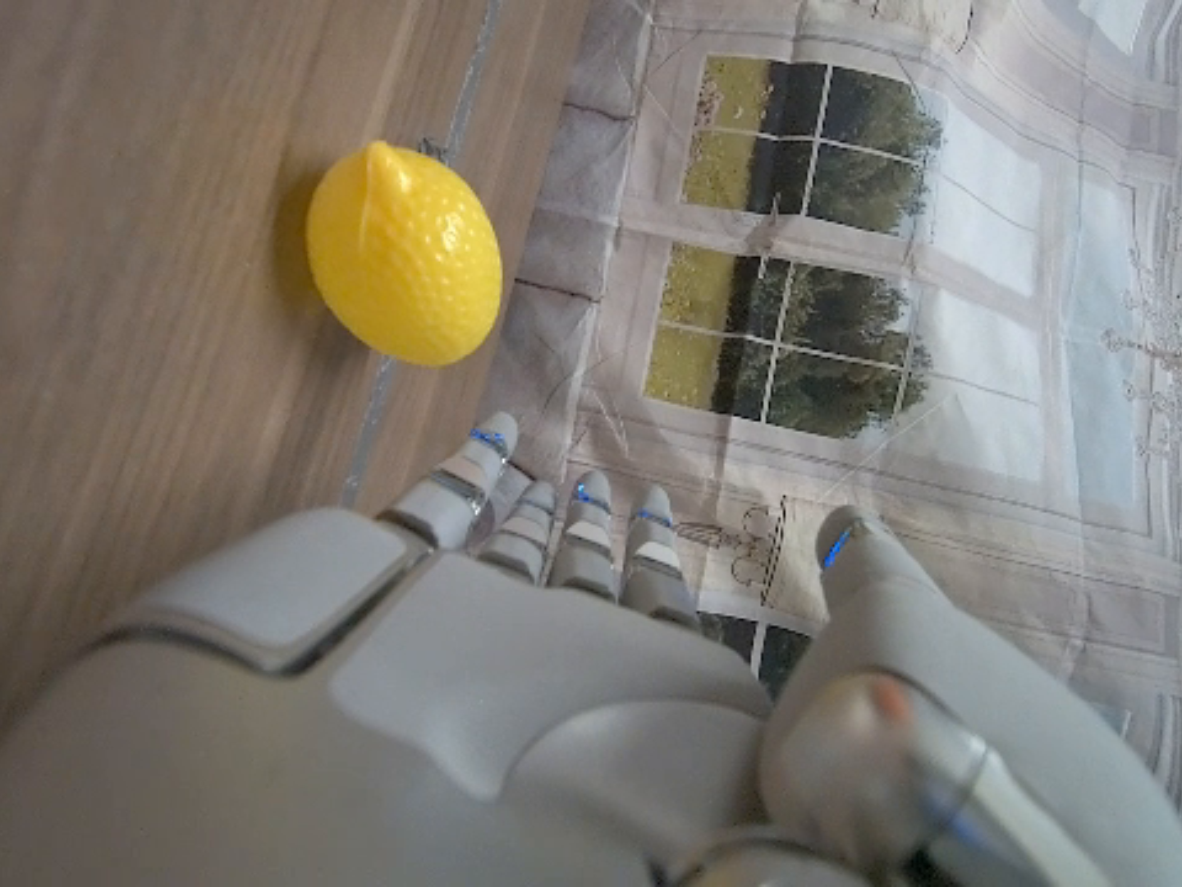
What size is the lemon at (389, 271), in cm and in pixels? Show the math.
Real span ≈ 5.6 cm
Opposite edges: (339, 322), (472, 190)
Span in pixels = √((472 − 339)² + (322 − 190)²) = 187 px
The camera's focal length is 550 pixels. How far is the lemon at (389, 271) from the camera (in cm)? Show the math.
Distance from the camera = focal length × real span / span in pixels = 550 × 5.6 / 187 = 16.5 cm
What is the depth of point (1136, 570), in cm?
55.2
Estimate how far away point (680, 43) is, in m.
0.56
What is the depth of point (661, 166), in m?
0.56
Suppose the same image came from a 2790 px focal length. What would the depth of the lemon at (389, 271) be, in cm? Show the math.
Distance from the camera = focal length × real span / span in pixels = 2790 × 5.6 / 187 = 83.6 cm
